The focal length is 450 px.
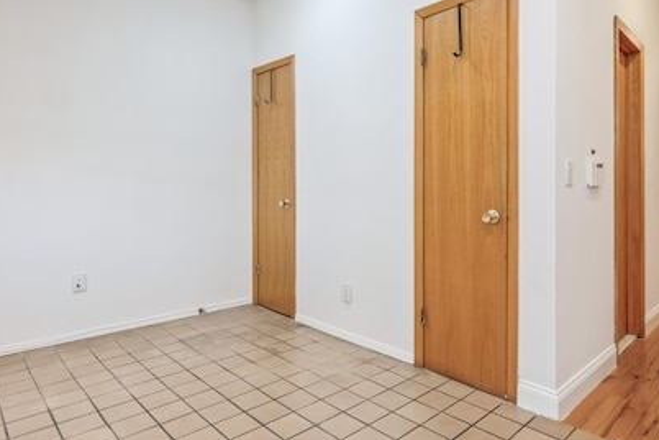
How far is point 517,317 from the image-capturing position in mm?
2256

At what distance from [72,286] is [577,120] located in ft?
11.3

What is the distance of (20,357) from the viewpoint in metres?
3.13

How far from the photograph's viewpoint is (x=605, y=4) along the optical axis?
8.16 ft

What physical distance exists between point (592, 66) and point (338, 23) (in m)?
1.73

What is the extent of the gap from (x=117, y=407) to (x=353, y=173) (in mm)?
1922

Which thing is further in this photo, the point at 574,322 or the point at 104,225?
the point at 104,225

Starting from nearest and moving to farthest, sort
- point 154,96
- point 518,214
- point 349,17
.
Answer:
point 518,214 → point 349,17 → point 154,96

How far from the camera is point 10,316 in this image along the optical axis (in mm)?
3169

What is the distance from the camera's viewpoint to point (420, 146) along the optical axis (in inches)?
105

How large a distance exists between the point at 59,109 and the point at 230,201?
4.81ft

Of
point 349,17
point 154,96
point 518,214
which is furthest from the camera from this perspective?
point 154,96

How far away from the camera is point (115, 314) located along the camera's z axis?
3.60 meters

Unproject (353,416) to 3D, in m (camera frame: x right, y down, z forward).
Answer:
(0.12, 0.94, 2.24)

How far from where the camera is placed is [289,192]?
150 inches

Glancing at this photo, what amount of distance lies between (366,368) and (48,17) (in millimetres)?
3160

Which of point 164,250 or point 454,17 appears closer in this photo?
point 454,17

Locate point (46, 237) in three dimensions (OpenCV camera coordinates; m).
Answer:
(-1.92, 0.11, 3.27)

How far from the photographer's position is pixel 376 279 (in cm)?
305

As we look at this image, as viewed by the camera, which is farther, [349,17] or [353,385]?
[349,17]

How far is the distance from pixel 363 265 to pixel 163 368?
1.40 m

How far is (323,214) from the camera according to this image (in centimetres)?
346

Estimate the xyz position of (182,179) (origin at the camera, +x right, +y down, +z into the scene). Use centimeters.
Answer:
(-122, -35, 390)
